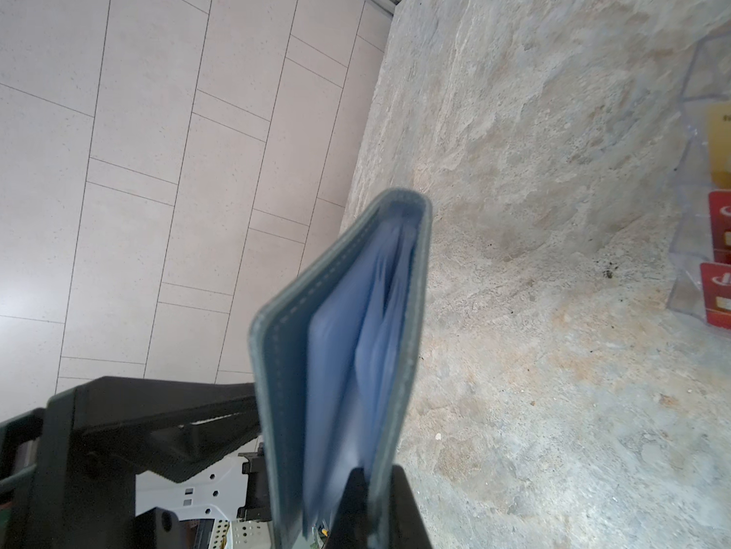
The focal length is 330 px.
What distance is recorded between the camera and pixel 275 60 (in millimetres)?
655

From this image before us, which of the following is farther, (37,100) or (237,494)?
(37,100)

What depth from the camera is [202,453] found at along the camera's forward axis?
143mm

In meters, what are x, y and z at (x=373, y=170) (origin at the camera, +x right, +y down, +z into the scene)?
(0.015, -0.171, 0.604)

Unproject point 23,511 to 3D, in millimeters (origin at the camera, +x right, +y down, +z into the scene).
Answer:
(-95, 61, 88)

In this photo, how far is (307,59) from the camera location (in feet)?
2.22

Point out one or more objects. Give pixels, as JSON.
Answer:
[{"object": "clear rack", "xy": [696, 148]}]

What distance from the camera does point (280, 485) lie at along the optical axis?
84mm

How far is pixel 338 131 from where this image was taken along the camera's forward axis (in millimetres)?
724

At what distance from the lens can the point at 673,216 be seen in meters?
0.21

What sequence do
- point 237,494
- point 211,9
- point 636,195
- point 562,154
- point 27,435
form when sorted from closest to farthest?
1. point 27,435
2. point 636,195
3. point 562,154
4. point 237,494
5. point 211,9

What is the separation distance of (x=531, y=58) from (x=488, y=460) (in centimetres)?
36.5

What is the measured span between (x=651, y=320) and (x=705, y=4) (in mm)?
196

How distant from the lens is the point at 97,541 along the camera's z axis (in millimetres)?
98

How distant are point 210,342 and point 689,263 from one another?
73.5 centimetres

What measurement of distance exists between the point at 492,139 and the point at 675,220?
19.5 centimetres

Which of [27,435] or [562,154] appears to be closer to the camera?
[27,435]

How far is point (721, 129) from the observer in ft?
0.45
